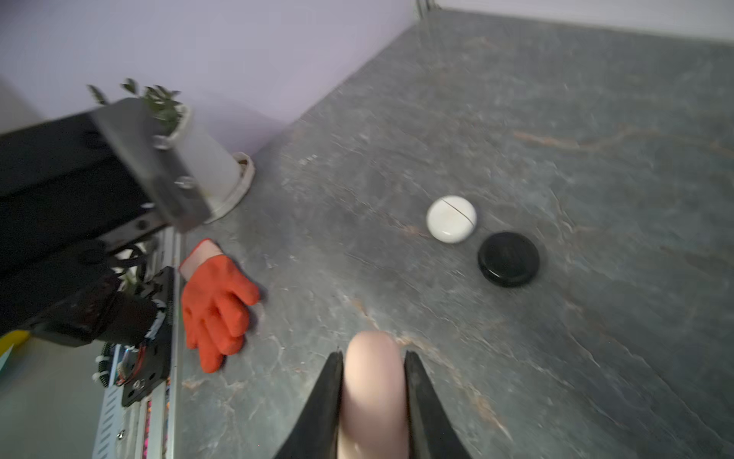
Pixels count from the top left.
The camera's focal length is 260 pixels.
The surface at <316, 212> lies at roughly 15.3 inches from the camera.
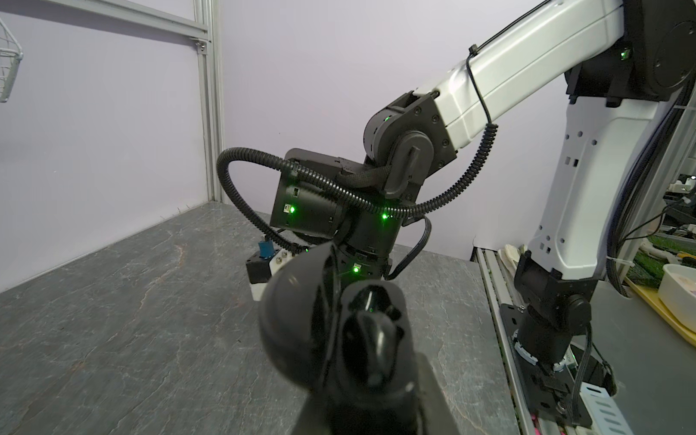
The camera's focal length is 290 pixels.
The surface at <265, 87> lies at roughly 28.8 inches from the camera.
